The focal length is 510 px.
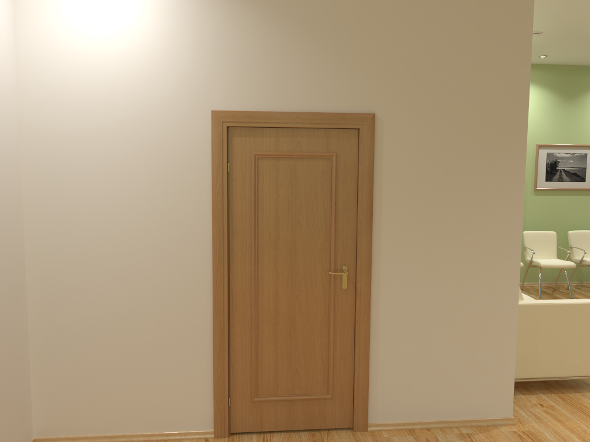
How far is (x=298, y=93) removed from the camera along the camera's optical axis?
3201mm

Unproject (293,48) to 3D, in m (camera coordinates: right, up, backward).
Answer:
(-0.01, 1.07, -3.17)

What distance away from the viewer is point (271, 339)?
11.0 ft

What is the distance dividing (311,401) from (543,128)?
615cm

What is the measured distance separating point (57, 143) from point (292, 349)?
1953 mm

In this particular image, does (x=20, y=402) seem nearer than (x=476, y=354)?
Yes

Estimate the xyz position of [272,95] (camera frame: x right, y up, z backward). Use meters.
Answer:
(-0.14, 0.78, -3.18)

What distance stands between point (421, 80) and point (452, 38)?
13.0 inches

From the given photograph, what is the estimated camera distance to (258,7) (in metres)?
3.12

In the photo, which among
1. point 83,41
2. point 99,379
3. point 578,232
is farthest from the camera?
point 578,232

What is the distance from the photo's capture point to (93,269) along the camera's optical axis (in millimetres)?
3179

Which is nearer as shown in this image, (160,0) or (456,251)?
(160,0)

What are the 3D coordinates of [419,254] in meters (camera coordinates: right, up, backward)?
(0.83, -0.22, -3.38)

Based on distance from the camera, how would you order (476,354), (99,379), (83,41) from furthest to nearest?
1. (476,354)
2. (99,379)
3. (83,41)

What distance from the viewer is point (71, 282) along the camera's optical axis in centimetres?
317

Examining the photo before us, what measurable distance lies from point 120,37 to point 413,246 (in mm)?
2249

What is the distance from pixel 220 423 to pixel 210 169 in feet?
5.44

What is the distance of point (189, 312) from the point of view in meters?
3.27

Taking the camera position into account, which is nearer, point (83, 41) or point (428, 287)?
point (83, 41)

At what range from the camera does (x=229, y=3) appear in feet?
10.2

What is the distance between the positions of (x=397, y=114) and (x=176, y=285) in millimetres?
1784

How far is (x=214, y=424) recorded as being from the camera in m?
3.34

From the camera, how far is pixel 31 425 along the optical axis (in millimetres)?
3227
